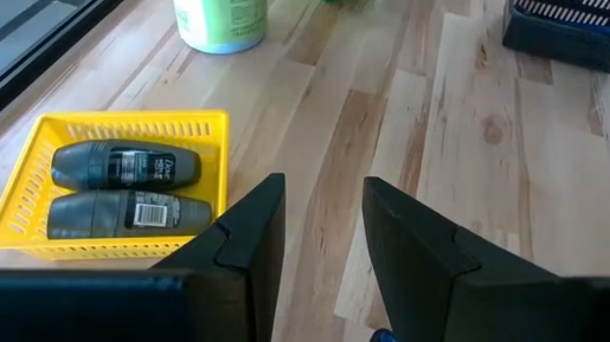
Only counting the approach direction, the yellow tray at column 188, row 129 is forward of the fingertip plane by 21 centimeters.
In this image, the yellow tray sits on the gripper's left.
